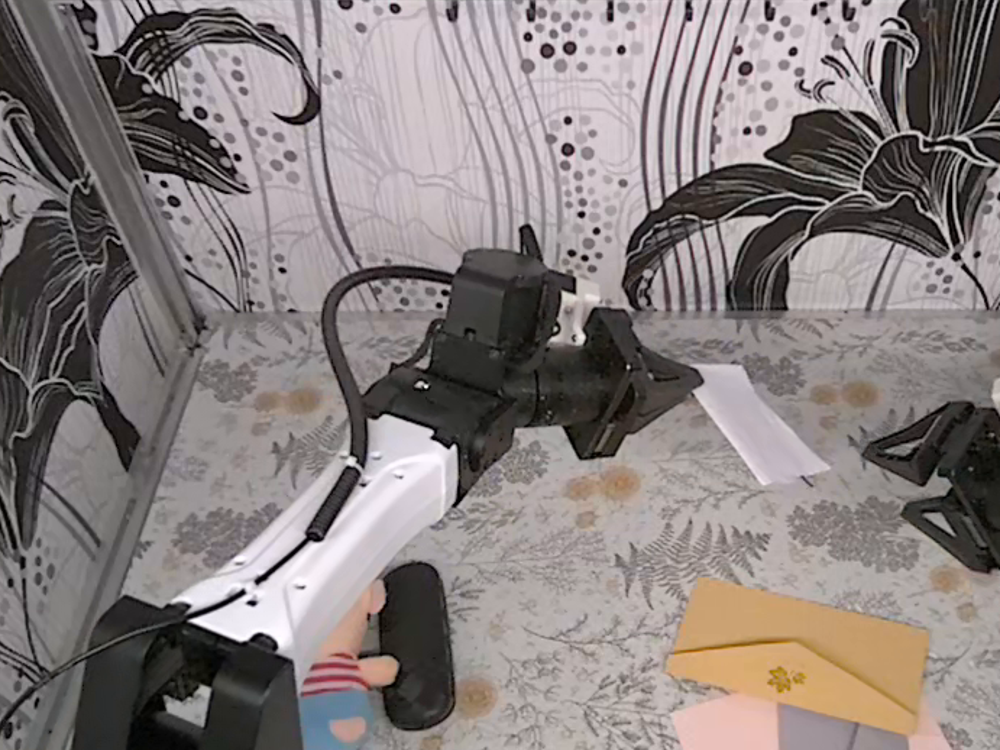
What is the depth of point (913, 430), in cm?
75.4
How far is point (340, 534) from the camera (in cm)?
54.2
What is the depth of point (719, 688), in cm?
94.0
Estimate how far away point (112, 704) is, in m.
0.474
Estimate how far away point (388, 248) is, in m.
1.193
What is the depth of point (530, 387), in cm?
71.4
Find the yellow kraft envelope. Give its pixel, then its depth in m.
(761, 647), 0.958 m
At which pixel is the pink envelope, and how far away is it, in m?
(732, 742), 0.912 m
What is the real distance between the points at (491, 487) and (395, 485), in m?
0.505
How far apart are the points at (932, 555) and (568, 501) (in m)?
0.365
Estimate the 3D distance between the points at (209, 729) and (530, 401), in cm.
31.6
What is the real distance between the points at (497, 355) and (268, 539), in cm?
19.4
